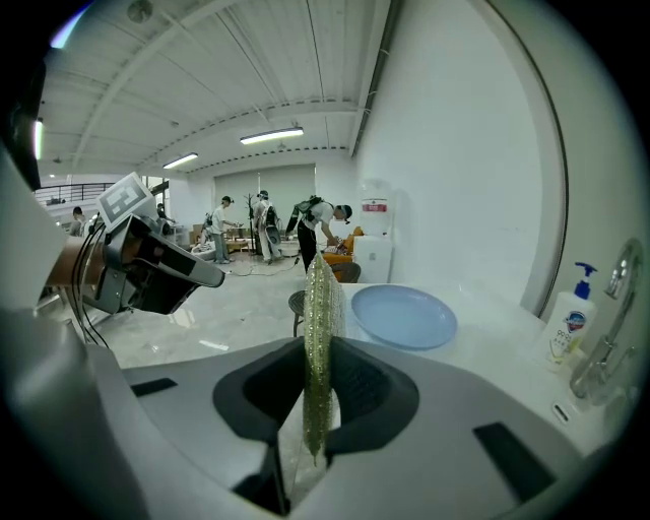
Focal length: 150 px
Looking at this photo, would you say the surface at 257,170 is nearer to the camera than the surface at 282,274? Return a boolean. False
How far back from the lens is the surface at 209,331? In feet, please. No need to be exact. 4
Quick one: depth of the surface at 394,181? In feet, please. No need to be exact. 4
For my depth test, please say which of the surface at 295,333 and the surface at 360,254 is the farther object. surface at 360,254
